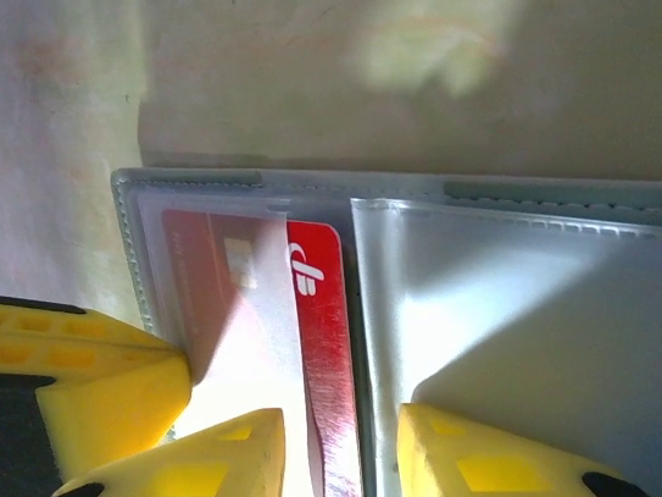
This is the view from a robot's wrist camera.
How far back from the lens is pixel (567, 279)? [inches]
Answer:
The camera is 2.6 inches from pixel (567, 279).
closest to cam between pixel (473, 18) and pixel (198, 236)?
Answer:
Closer: pixel (473, 18)
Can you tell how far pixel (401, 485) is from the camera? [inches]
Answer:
Looks like 3.6 inches.
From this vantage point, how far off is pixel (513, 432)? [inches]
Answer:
Roughly 3.1 inches from the viewpoint.
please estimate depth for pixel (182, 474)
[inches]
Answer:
Its depth is about 2.8 inches.
